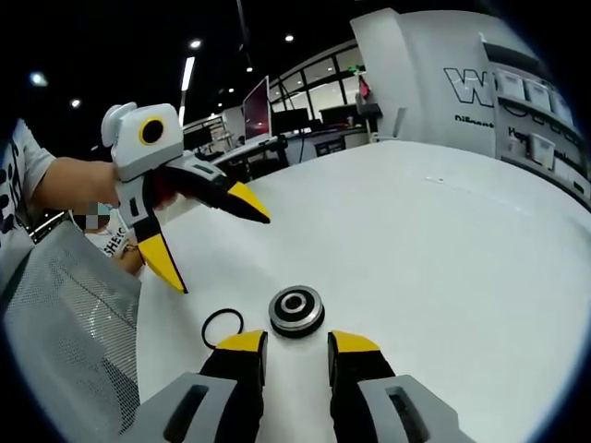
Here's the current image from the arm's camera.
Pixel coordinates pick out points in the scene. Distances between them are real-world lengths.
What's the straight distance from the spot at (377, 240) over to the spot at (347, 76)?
143.9 inches.
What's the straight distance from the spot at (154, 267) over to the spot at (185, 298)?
4.2 inches.
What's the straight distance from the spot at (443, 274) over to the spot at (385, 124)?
93.0 inches.
